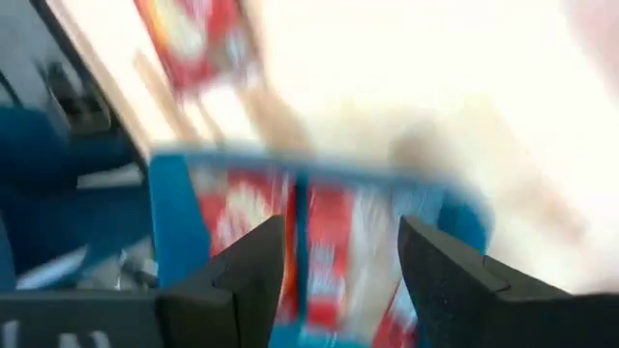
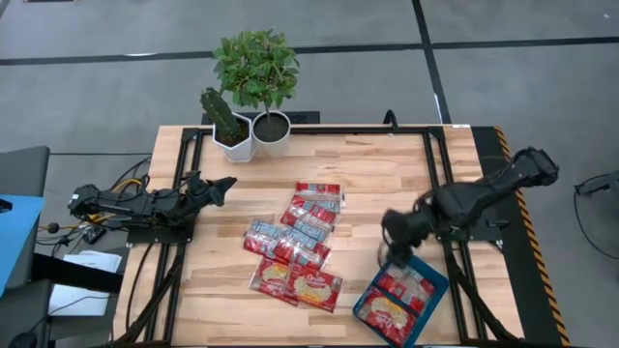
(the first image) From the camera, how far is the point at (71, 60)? 0.364 m.
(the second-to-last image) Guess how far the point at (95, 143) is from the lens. 0.338 m.
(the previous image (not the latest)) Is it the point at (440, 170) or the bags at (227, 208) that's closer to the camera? The point at (440, 170).
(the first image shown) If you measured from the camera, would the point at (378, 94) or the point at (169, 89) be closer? The point at (378, 94).
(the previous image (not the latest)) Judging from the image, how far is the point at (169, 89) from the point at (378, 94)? 0.209 m.
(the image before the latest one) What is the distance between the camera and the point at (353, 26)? 0.232 m.
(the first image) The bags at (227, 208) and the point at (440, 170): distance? 0.180 m.
